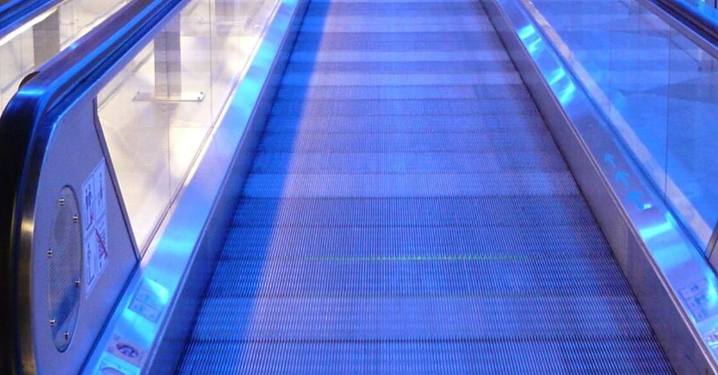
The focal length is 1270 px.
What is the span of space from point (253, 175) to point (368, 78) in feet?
7.54

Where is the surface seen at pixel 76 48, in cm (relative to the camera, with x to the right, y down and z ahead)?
(-67, -33, 304)

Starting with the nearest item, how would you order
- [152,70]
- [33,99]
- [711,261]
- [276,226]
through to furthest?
[33,99] → [711,261] → [152,70] → [276,226]

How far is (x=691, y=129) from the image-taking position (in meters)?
4.07

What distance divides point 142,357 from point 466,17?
7.57 metres

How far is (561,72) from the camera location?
6.66 metres

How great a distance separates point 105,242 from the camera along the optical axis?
3184 mm

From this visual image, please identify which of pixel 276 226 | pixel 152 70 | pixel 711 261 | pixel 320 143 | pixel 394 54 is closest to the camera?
pixel 711 261

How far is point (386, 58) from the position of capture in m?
8.54

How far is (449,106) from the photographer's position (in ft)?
23.6

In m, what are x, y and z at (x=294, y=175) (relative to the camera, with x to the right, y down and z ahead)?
(-0.29, -0.05, 5.84)

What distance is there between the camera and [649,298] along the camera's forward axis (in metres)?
3.95

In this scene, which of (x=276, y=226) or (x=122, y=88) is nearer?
(x=122, y=88)

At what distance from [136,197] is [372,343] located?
2.77ft

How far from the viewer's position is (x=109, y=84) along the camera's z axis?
3.37 m

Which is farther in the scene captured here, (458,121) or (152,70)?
(458,121)

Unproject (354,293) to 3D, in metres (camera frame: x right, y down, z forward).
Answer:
(-0.02, 0.36, 4.38)

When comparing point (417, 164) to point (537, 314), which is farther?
point (417, 164)

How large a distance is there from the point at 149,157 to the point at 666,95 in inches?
72.7

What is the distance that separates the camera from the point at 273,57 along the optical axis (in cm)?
741

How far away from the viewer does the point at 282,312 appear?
419 cm

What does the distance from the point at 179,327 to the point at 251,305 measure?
1.78ft

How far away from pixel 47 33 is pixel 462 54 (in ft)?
12.0
